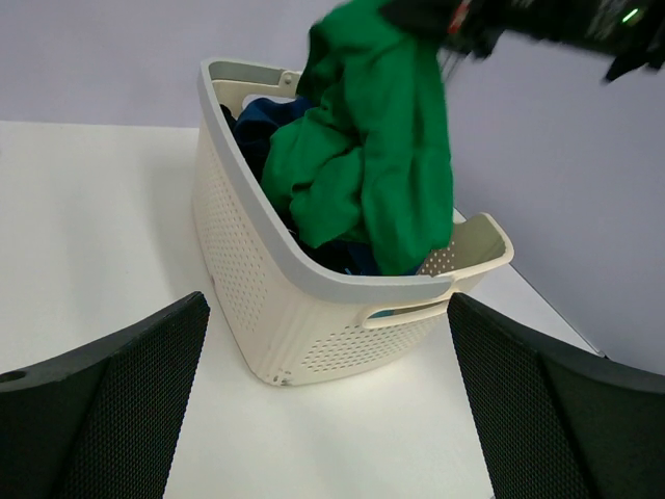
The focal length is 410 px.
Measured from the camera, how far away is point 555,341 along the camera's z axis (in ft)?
0.33

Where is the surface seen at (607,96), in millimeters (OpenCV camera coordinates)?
(469, -270, 688)

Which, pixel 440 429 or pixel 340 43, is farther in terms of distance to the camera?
pixel 440 429

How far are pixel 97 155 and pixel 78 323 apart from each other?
0.951 ft

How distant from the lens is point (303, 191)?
1.276 ft

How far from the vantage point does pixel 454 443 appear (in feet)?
1.50

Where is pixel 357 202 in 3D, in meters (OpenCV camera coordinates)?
(0.022, -0.047, 0.372)

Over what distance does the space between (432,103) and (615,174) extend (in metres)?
0.53

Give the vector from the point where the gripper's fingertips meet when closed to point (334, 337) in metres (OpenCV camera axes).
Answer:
(0.002, 0.055, 0.211)

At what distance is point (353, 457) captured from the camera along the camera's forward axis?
403 mm

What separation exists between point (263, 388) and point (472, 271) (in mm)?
240

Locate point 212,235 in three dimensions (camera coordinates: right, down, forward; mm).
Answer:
(-137, -20, 457)

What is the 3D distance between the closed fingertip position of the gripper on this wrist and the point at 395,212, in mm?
219

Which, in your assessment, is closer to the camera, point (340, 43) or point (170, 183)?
point (340, 43)

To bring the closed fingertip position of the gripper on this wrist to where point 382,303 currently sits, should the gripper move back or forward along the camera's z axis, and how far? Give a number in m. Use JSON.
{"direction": "forward", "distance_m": 0.179}

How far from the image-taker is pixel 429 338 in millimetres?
560

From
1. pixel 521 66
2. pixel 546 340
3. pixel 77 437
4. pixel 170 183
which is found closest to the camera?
pixel 77 437

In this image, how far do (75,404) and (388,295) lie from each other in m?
0.26

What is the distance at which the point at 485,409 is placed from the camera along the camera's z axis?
0.12 metres

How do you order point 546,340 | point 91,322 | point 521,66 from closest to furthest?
point 546,340, point 91,322, point 521,66

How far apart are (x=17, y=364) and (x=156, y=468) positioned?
1.115ft

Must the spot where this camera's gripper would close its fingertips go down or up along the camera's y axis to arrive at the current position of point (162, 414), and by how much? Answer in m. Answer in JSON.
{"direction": "down", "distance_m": 0.025}

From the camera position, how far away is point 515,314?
672mm

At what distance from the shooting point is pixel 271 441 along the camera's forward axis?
15.19 inches

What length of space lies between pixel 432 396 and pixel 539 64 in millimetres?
660

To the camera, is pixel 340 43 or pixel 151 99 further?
pixel 151 99

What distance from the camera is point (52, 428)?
6.8cm
